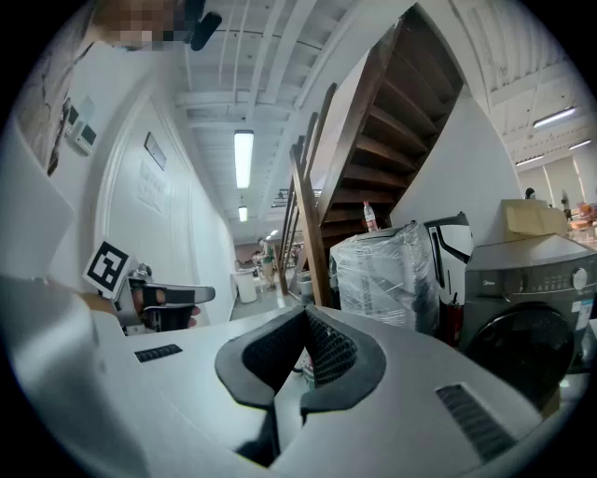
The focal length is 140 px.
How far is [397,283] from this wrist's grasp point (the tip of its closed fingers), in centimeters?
80.3

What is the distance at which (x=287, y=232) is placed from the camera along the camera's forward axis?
2.385 meters

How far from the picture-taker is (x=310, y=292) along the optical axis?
1709 mm

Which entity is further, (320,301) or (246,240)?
(246,240)

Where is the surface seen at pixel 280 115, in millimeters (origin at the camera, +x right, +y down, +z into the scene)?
(-285, -1465, 1355)

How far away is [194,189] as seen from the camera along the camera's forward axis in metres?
1.421

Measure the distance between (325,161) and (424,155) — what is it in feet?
4.225

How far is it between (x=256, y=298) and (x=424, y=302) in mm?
3440

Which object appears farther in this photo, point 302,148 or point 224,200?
point 224,200

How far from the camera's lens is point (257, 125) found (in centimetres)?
144.1

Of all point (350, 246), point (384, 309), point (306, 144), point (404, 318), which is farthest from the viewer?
point (306, 144)

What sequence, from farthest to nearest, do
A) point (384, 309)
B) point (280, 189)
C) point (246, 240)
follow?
1. point (246, 240)
2. point (280, 189)
3. point (384, 309)

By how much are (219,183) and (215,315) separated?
237.0cm

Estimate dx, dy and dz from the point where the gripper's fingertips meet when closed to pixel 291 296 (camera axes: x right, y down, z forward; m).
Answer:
(-0.283, 1.289, 2.970)

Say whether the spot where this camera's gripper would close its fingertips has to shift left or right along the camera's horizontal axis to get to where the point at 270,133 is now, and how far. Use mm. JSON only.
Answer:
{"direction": "left", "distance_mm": 456}

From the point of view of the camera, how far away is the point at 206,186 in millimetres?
1989

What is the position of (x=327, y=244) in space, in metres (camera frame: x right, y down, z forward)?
(0.309, 0.081, 1.814)

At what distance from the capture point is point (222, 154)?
1758mm

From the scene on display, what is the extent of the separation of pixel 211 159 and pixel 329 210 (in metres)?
1.962

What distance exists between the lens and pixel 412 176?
1498 millimetres

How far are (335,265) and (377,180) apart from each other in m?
0.988

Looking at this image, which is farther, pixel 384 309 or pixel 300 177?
pixel 300 177

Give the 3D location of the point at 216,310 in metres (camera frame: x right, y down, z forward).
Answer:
(-1.129, 0.938, 1.530)

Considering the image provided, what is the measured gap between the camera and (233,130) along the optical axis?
1409 millimetres

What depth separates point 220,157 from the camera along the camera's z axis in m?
1.802

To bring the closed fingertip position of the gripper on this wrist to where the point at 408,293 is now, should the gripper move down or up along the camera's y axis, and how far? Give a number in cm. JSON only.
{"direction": "down", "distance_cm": 25.2}

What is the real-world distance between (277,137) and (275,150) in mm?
271
